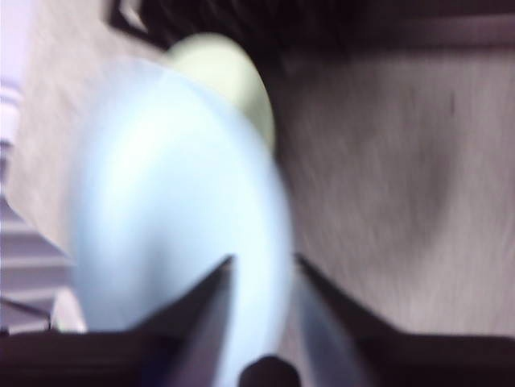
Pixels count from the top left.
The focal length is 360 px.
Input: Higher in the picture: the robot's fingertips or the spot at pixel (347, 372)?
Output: The robot's fingertips
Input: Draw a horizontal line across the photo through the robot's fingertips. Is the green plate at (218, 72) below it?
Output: No
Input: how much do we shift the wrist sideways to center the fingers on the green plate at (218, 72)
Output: Left 3.9 centimetres
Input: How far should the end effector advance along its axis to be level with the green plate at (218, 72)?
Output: 21.8 centimetres
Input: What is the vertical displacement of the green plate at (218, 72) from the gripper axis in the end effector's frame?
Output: Up 5.5 centimetres
